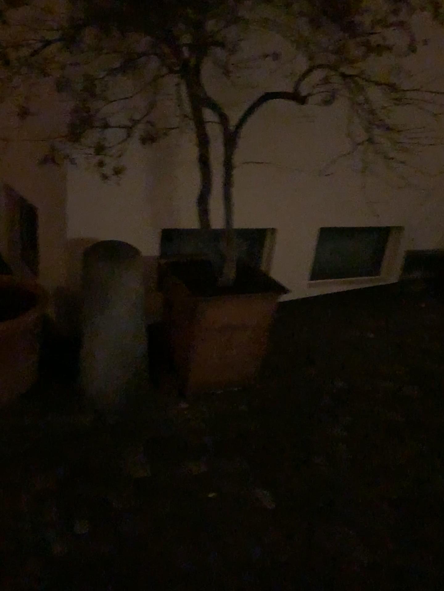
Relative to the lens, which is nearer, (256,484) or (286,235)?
(256,484)

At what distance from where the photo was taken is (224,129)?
2.10m

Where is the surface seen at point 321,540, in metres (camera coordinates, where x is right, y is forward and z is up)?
(0.34, 1.68, -0.86)

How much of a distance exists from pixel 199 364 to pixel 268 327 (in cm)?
73

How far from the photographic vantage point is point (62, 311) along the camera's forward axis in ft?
8.50

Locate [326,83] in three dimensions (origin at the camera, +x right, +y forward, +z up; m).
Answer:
(0.45, 2.10, 0.88)

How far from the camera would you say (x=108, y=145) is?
5.96 feet

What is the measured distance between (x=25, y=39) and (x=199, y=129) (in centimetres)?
69

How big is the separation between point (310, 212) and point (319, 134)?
484mm

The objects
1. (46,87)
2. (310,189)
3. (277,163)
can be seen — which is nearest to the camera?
(46,87)

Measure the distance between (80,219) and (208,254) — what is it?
71cm

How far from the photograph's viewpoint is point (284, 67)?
6.57ft

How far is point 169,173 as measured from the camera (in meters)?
2.58

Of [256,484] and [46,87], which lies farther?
[256,484]

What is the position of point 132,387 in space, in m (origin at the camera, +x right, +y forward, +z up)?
(-0.43, 2.34, -0.47)

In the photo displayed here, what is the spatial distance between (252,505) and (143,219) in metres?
1.49

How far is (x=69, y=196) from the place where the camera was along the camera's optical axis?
2424 millimetres

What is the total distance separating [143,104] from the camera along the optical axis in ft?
6.65

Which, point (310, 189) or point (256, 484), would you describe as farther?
point (310, 189)

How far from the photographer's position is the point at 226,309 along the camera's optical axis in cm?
224

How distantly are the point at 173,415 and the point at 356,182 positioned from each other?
6.15 feet

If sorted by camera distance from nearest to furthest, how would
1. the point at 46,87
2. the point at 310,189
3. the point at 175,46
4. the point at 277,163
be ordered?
the point at 46,87 < the point at 175,46 < the point at 277,163 < the point at 310,189

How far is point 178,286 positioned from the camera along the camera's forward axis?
2363 millimetres
